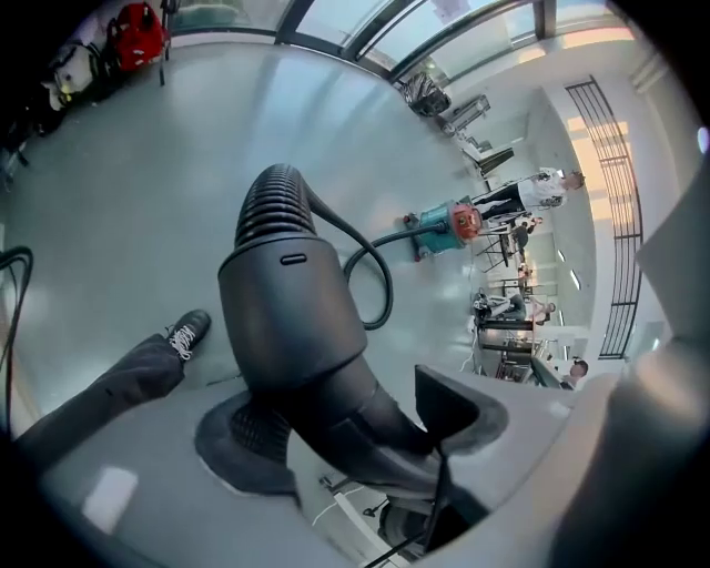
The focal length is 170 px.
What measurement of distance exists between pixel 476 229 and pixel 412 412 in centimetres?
135.1

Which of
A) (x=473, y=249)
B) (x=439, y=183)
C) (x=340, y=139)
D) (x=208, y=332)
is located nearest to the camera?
(x=208, y=332)

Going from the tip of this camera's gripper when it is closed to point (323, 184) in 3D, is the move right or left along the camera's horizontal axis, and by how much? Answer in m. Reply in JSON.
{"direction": "left", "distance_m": 0.181}

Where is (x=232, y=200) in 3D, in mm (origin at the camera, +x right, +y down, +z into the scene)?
(-484, -330, 519)

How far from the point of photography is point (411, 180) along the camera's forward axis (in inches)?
50.24

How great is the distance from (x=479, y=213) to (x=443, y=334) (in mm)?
1008

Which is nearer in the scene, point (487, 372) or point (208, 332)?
point (208, 332)

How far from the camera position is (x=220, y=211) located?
0.493 m

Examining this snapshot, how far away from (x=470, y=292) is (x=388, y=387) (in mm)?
1657

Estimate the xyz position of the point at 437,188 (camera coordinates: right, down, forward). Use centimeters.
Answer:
(88.7, -108.2, 160.4)

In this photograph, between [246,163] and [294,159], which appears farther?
[294,159]

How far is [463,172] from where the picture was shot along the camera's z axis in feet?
8.416

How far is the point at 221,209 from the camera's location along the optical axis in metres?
0.495

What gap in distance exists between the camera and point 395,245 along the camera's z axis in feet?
3.412

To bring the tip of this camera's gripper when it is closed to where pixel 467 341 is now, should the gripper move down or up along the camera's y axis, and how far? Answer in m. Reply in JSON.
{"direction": "down", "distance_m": 0.614}

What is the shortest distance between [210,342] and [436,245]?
128.9cm

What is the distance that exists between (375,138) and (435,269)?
1178 millimetres

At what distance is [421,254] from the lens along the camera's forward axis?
110.5cm

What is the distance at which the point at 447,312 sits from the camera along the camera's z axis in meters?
1.424

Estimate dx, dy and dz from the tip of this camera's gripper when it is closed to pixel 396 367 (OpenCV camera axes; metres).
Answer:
(0.232, 0.455, 0.848)

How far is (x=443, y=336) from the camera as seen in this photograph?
135.3cm

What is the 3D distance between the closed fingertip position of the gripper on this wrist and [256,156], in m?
0.901

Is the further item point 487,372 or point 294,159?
point 487,372

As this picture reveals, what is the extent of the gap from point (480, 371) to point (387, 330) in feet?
7.885

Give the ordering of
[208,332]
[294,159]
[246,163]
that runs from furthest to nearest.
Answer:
[294,159]
[246,163]
[208,332]

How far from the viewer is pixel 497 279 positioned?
3.163m

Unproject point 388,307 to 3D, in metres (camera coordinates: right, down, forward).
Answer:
(0.173, 0.126, 0.916)
